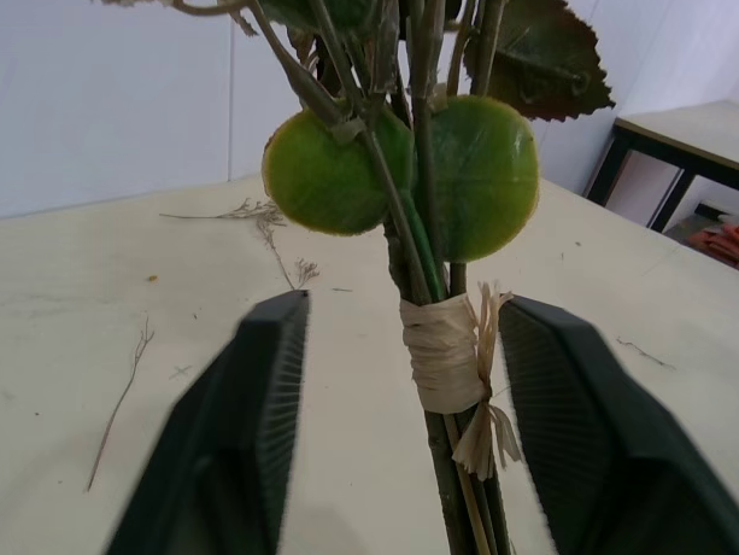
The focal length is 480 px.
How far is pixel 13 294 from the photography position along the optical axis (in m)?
0.356

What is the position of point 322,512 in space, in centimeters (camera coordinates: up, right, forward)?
(-13.0, -2.6, 26.2)

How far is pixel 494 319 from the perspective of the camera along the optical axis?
10.8 cm

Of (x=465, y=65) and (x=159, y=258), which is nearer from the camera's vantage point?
(x=465, y=65)

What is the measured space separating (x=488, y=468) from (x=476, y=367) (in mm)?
23

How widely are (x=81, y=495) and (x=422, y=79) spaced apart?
266 millimetres

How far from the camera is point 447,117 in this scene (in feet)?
0.304

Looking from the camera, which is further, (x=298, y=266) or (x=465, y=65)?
(x=298, y=266)

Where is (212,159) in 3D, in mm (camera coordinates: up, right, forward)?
(148, -197, 593)

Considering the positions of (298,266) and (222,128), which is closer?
(298,266)

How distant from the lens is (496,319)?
0.112 m

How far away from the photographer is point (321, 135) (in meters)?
0.090

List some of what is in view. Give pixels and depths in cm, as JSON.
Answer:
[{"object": "raffia-tied stems", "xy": [446, 355], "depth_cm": 10.1}]

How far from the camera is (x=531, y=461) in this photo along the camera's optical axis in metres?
0.088

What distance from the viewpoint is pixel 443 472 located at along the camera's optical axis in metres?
0.109

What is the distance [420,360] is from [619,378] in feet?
0.141

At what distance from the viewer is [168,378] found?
0.316 metres

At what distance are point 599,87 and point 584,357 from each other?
7.3 cm
